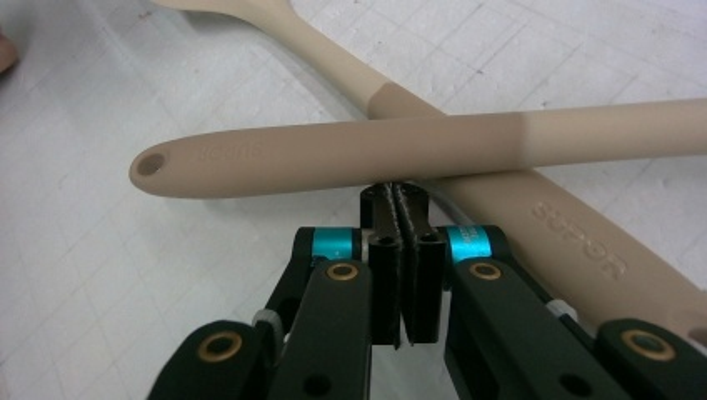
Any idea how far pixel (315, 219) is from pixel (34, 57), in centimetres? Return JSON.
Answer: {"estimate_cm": 23.4}
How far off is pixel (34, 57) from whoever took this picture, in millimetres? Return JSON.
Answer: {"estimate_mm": 227}
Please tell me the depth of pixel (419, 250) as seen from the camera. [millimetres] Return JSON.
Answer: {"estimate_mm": 73}
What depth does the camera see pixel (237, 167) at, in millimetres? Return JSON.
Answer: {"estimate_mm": 106}
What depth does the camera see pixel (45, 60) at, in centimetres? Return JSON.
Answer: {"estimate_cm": 22.1}
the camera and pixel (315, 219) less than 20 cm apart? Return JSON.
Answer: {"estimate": true}
